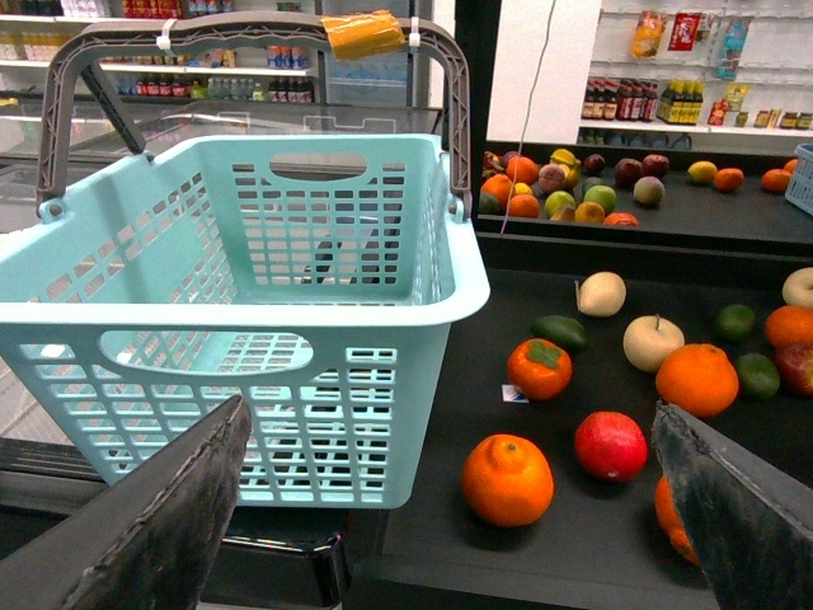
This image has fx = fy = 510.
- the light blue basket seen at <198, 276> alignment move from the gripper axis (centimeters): left by 20, down by 14
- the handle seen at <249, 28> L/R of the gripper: left
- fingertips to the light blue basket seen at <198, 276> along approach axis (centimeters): 35
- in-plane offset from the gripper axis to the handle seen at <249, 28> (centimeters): left by 10, up by 7
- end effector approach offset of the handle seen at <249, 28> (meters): 0.26
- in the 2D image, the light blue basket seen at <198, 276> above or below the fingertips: above
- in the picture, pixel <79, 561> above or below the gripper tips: below
